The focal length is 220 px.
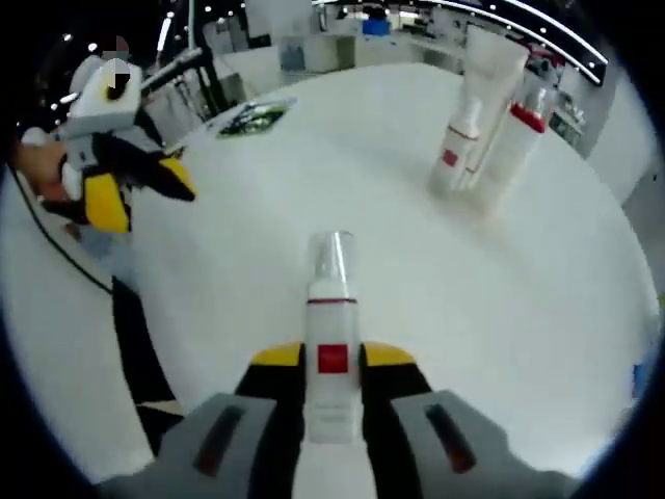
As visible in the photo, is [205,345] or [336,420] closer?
[336,420]

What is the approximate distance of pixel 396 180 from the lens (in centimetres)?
23.1

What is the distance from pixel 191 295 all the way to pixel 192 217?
0.10 meters

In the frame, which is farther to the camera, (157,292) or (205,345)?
(157,292)

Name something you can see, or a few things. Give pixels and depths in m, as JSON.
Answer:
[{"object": "tube", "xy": [474, 99], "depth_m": 0.125}, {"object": "white bottle", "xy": [333, 301], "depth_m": 0.106}]

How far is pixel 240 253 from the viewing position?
0.632 feet

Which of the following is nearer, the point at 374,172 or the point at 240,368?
the point at 240,368

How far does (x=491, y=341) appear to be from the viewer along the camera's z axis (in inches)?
5.30

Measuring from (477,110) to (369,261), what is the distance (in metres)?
0.17

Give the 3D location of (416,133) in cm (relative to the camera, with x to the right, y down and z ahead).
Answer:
(12.7, -17.5, 28.7)

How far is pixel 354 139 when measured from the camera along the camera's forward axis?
278mm

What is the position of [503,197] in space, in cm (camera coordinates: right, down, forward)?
(17.7, -5.2, 17.2)

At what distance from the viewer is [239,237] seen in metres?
0.20

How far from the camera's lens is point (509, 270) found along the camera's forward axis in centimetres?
16.5

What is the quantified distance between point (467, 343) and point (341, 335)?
115 mm

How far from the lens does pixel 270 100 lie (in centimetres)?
39.7

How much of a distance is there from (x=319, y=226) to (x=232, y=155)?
0.20 metres

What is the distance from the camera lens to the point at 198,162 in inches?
11.25
